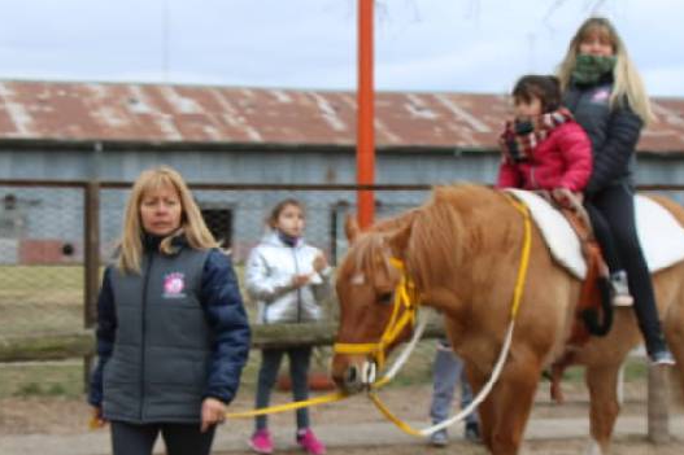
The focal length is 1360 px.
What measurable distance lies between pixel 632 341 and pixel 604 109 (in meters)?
1.24

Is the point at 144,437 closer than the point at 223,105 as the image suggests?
Yes

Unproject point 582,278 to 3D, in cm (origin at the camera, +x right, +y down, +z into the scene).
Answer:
(114, 24, 647)

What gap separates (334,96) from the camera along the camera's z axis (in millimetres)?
39570

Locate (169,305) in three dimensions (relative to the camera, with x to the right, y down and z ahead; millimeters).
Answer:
(-614, 277, 4827)

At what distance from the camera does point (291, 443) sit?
9.00m

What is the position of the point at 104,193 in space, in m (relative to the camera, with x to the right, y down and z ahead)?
(-3.98, -0.56, 22.75)

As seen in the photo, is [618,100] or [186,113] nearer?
[618,100]

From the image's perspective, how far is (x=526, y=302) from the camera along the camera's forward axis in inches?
246

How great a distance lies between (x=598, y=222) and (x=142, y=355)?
273 cm

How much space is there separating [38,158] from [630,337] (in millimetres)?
27595

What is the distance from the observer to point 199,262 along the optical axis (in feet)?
16.0

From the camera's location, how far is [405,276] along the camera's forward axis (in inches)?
230

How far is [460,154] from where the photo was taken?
35.1 metres

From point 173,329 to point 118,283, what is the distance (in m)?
0.28

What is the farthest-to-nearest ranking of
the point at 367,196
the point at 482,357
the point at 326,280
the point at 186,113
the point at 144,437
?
the point at 186,113 → the point at 367,196 → the point at 326,280 → the point at 482,357 → the point at 144,437

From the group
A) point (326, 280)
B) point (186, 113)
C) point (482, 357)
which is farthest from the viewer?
point (186, 113)

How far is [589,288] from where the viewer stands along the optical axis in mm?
6600

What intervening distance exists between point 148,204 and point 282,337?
145 inches

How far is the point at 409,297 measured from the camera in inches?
230

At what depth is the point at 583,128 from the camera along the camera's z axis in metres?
6.67

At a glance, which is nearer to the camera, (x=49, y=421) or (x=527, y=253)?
(x=527, y=253)

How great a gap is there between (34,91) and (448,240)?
1277 inches
